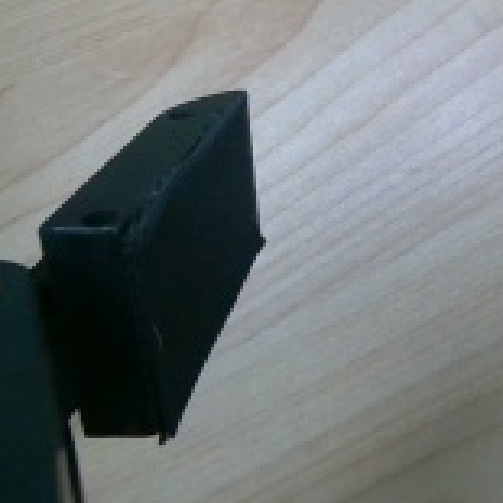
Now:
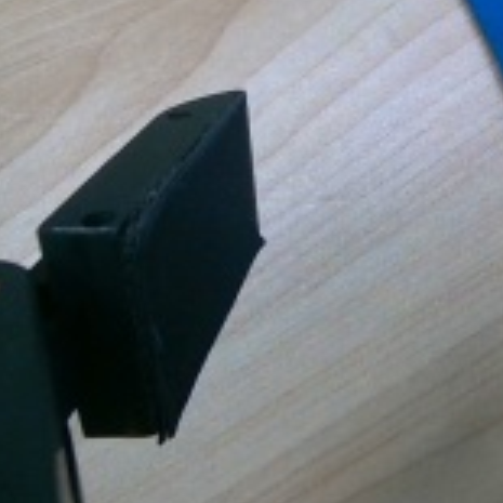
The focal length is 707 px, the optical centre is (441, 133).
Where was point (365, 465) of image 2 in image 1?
[448, 426]
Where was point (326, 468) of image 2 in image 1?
[410, 426]
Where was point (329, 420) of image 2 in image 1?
[414, 380]
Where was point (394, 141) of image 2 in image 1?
[480, 120]
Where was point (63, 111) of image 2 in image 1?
[163, 73]
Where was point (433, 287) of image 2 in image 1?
out of view
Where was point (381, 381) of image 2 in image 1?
[465, 347]
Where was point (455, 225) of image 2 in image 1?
out of view
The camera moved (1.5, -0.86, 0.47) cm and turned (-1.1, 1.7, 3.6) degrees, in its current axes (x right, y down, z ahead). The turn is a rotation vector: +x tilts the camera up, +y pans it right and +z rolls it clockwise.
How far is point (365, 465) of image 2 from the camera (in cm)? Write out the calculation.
Match in image 1: (448, 426)
Lens distortion: small
Without the rotation = (448, 426) rotated by (1.1, -1.7, -3.6) degrees = (445, 410)
Disparity in x = 445 - 365 = 80 px
Pixels from centre = 445 - 441 = 4 px
Depth = (focal length * move right - pixels from centre * move ahead) / disparity = (707 * 1.5 - 4 * 0.47) / 80 = (1060.5 - 1.88) / 80 = 1058.62 / 80 = 13.2 cm
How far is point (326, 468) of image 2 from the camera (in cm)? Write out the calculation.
Match in image 1: (410, 426)
Lens distortion: small
Without the rotation = (410, 426) rotated by (1.1, -1.7, -3.6) degrees = (407, 413)
Disparity in x = 407 - 326 = 81 px
Pixels from centre = 407 - 441 = -34 px
Depth = (focal length * move right - pixels from centre * move ahead) / disparity = (707 * 1.5 - (-34) * 0.47) / 81 = (1060.5 - (-15.98)) / 81 = 1076.48 / 81 = 13.3 cm
